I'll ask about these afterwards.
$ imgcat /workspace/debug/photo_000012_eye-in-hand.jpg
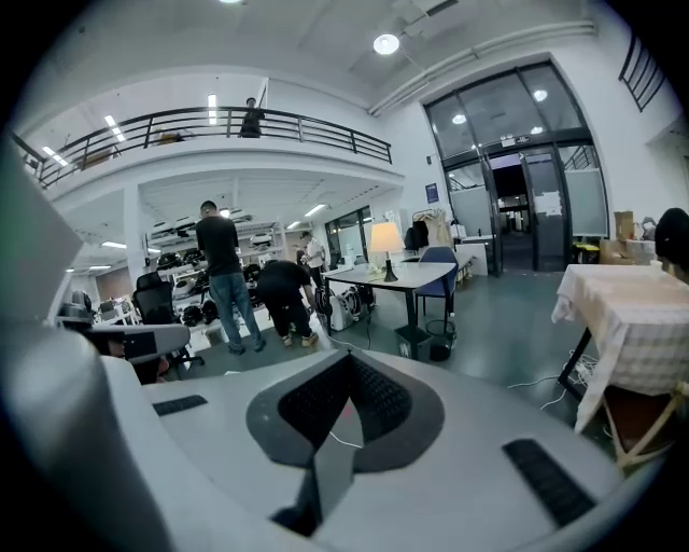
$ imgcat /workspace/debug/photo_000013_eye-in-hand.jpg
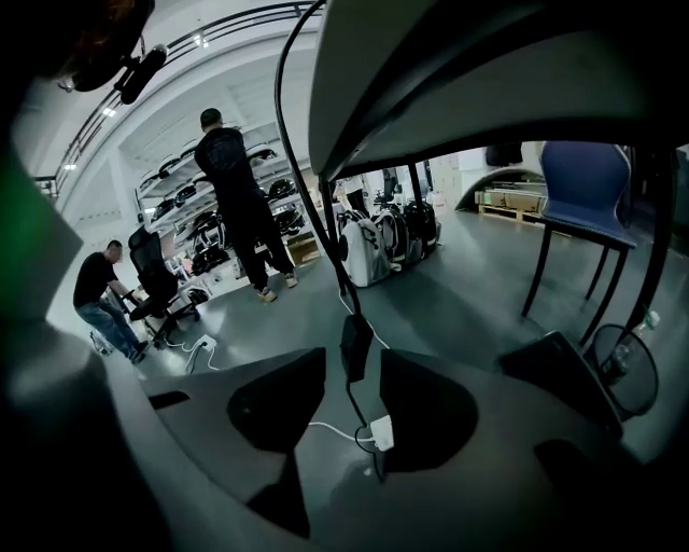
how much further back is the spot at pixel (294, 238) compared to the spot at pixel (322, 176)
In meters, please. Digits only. 1.28
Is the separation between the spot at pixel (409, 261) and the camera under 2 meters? yes
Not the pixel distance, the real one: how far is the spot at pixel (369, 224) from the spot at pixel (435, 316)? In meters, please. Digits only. 0.62
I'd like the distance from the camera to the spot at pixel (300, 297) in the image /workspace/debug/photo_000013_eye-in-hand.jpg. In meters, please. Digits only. 1.19
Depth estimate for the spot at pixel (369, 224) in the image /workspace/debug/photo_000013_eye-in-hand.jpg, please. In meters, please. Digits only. 0.96
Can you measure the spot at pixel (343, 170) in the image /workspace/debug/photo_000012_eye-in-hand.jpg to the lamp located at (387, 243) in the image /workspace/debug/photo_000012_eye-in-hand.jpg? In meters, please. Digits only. 2.57
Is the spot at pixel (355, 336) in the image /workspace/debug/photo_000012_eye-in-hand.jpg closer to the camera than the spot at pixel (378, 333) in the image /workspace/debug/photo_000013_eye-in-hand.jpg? no
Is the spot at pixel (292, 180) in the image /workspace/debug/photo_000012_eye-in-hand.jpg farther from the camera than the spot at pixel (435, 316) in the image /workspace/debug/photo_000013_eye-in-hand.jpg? yes
